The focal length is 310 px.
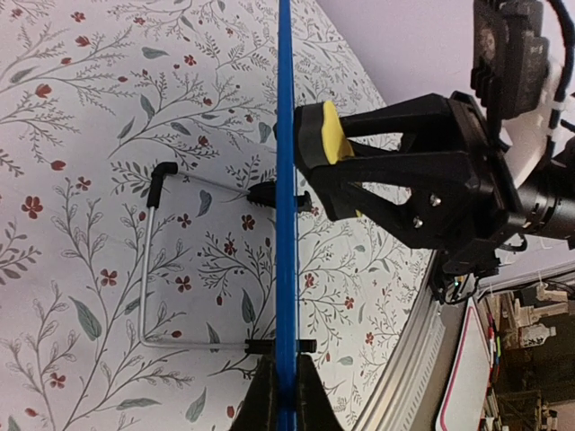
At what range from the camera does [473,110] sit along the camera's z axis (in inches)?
6.09

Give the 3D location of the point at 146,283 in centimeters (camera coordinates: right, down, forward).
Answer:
(-10.7, 5.6, 21.6)

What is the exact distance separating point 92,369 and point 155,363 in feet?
0.16

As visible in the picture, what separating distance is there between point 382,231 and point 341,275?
0.14 m

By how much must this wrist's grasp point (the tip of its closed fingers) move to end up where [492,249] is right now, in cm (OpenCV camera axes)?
(10.8, -3.2, 4.0)

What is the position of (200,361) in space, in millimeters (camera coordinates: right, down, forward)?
(-68, 122, 223)

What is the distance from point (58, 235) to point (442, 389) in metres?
0.64

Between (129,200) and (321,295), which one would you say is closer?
(129,200)

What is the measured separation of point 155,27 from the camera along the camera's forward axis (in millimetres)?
293

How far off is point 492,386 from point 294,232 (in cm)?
99.0

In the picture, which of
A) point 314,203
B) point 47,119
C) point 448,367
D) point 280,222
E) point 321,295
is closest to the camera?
point 280,222

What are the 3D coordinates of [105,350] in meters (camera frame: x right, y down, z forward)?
(-0.128, 0.099, 0.177)

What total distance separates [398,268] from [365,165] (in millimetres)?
380

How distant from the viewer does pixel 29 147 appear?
0.18m

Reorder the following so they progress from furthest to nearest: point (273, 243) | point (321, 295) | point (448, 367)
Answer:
point (448, 367)
point (321, 295)
point (273, 243)

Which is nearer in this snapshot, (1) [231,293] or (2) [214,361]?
(2) [214,361]

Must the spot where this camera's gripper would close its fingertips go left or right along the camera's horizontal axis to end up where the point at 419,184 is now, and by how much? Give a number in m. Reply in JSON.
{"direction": "right", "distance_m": 0.063}

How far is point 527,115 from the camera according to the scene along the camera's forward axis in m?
0.11

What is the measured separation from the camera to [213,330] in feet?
0.79

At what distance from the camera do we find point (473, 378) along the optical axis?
1.920 feet

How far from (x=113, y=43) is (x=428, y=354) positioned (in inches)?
25.30

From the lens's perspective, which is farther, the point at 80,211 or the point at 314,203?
the point at 314,203

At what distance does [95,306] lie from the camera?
0.602 feet

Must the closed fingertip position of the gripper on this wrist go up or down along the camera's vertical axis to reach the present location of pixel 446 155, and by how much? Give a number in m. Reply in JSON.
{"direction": "up", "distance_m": 0.078}

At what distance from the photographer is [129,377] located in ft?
0.60

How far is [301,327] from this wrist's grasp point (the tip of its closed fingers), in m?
0.22

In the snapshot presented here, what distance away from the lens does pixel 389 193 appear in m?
0.53
